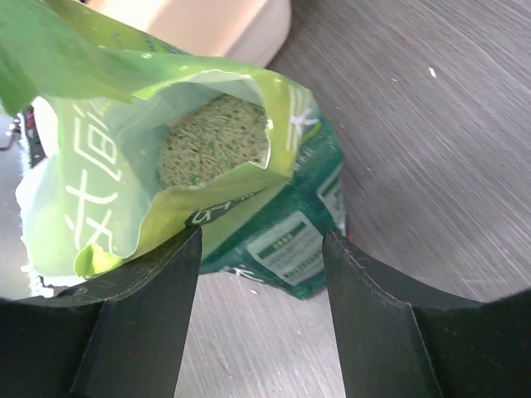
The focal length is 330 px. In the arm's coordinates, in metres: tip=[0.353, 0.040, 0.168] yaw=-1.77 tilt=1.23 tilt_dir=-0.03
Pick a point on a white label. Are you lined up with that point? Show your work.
White label: at (288, 249)
Going straight down, the gripper lands at: (341, 270)
Gap right in the image ≈ -0.016 m
Gap up in the image ≈ 0.007 m
Image right, in the arm's axes = (cos(yaw), sin(yaw)) = (cos(-1.77), sin(-1.77)) = (-0.198, -0.980)
Image up, in the arm's axes = (-sin(yaw), cos(yaw)) = (0.980, -0.198)
Move = gap right * image right + gap up * image up = -0.016 * (-0.198, -0.980) + 0.007 * (0.980, -0.198) = (0.010, 0.014) m
Target = tip + move = (0.353, 0.040) + (0.010, 0.014) = (0.363, 0.054) m
Length of the move = sqrt(0.010^2 + 0.014^2) = 0.017 m
Lined up (within 0.02 m)? 0.017 < 0.02, so yes
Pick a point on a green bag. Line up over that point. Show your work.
Green bag: at (113, 82)
Going straight down, the gripper lands at: (341, 270)
Gap right in the image ≈ -0.033 m
Gap up in the image ≈ 0.052 m
Image right, in the arm's axes = (cos(yaw), sin(yaw)) = (cos(-1.77), sin(-1.77)) = (-0.198, -0.980)
Image up, in the arm's axes = (-sin(yaw), cos(yaw)) = (0.980, -0.198)
Move = gap right * image right + gap up * image up = -0.033 * (-0.198, -0.980) + 0.052 * (0.980, -0.198) = (0.057, 0.022) m
Target = tip + move = (0.353, 0.040) + (0.057, 0.022) = (0.410, 0.062) m
Length of the move = sqrt(0.057^2 + 0.022^2) = 0.061 m
Lined up already (within 0.02 m)? 0.061 >= 0.02, so no
